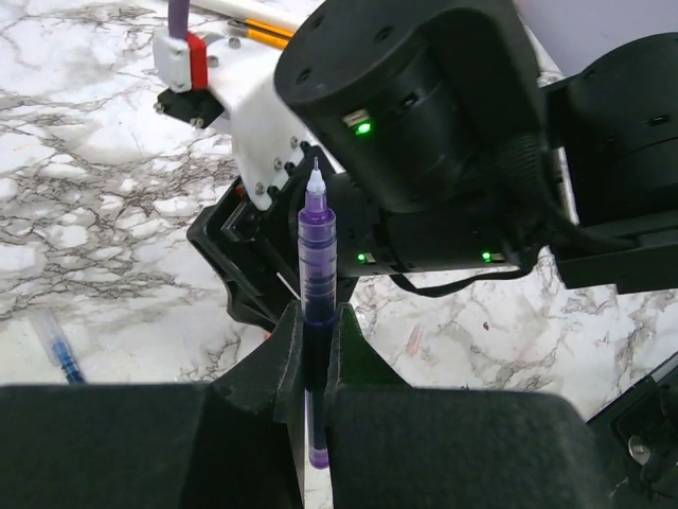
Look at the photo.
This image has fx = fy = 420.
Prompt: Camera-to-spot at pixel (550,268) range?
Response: Roughly 53.4 centimeters

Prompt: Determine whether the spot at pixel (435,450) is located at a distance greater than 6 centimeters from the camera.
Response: No

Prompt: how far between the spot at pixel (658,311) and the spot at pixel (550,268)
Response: Roughly 18.6 centimeters

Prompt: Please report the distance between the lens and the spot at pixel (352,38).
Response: Roughly 11.7 centimeters

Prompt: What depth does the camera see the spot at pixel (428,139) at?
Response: Roughly 12.5 centimeters

